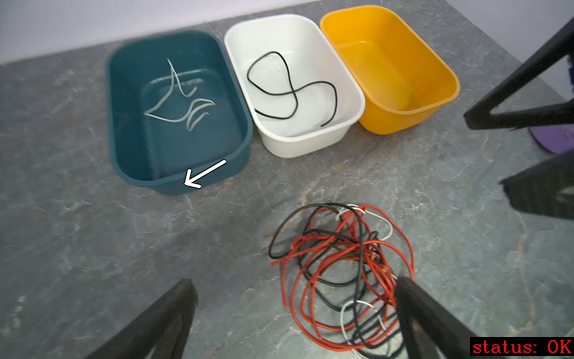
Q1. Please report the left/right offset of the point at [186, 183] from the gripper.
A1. left 12.5cm

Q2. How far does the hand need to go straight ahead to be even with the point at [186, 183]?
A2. about 15.7cm

